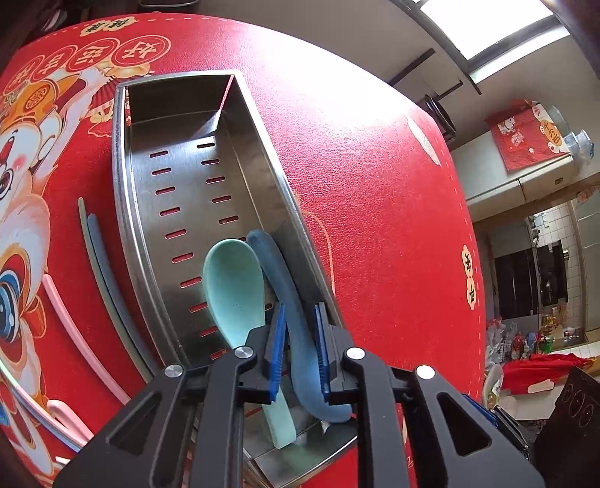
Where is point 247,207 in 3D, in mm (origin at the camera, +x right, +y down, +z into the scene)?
(-36, -30, 159)

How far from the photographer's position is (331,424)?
0.450 feet

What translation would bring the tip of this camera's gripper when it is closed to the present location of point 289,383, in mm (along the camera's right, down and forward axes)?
(-6, 57, 10)

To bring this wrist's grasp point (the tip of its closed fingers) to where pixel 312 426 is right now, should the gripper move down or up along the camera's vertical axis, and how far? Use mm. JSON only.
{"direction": "down", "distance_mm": 99}

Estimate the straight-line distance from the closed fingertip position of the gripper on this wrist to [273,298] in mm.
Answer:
24

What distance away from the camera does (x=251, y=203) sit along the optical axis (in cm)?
16.1

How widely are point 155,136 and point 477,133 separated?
2.12 meters

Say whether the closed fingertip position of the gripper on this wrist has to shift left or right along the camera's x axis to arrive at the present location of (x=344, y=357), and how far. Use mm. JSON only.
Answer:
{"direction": "right", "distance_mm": 17}

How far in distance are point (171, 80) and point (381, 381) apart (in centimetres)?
20.3

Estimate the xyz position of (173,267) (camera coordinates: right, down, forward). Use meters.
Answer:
(-0.076, 0.011, 0.126)

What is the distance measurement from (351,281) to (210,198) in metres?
0.13

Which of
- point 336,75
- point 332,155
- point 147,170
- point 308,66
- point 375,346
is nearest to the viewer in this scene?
point 147,170

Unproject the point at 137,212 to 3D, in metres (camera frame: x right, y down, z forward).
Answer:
(-0.103, -0.024, 0.121)

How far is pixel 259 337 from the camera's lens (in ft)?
0.30

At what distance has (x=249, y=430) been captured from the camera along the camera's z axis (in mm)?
119

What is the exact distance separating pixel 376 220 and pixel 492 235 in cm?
354.8

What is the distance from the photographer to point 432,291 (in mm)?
249

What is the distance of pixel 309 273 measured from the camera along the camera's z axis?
13.0 cm

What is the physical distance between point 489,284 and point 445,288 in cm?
320.5

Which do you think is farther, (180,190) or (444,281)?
(444,281)

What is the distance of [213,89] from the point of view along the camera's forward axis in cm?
13.9

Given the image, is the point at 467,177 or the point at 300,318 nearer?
the point at 300,318

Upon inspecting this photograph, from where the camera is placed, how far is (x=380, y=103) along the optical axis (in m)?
0.31

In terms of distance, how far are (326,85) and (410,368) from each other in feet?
1.18

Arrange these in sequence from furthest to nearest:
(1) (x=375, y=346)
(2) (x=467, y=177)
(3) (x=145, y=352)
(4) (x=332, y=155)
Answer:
1. (2) (x=467, y=177)
2. (4) (x=332, y=155)
3. (1) (x=375, y=346)
4. (3) (x=145, y=352)

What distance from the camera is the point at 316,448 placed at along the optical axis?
116mm

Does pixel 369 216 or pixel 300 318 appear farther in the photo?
pixel 369 216
